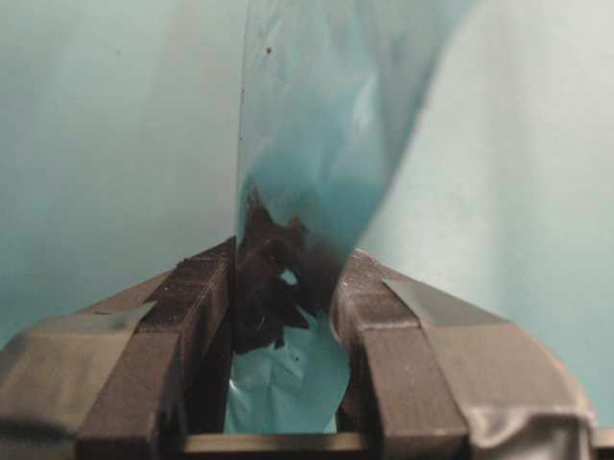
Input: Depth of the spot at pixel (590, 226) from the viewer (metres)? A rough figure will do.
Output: 0.21 metres
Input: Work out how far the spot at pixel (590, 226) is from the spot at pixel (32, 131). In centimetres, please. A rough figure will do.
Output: 19 centimetres
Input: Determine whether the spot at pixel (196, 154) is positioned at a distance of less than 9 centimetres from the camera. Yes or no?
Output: no
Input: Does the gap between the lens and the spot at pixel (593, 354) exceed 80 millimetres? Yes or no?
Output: yes
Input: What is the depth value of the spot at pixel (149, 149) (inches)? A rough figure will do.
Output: 8 inches
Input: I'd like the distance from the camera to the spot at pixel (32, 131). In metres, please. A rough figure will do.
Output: 0.19 metres
